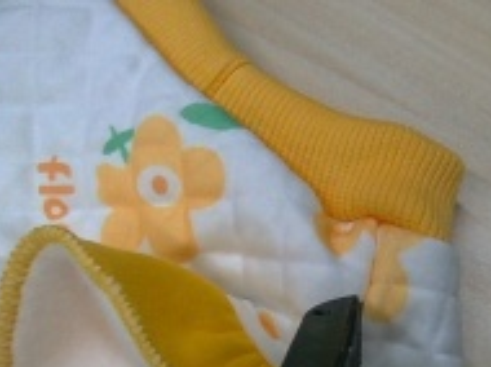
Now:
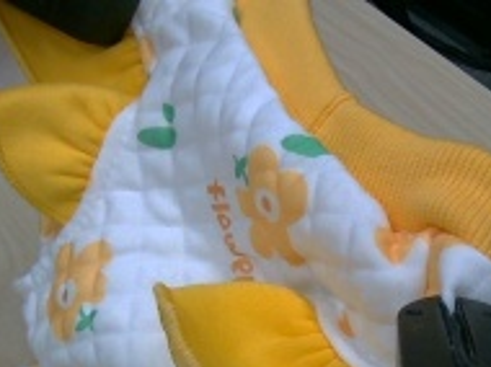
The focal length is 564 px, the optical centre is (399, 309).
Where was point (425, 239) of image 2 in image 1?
moved
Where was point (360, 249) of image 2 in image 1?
moved
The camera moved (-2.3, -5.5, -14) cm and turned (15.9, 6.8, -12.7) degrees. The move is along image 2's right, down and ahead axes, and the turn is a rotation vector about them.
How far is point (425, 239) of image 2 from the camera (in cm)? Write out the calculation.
Same point in image 1: it moved, so can't triangulate
Depth by eye ≈ 9.7 cm
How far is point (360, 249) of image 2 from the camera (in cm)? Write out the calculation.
Same point in image 1: it moved, so can't triangulate
Depth by eye ≈ 10.0 cm
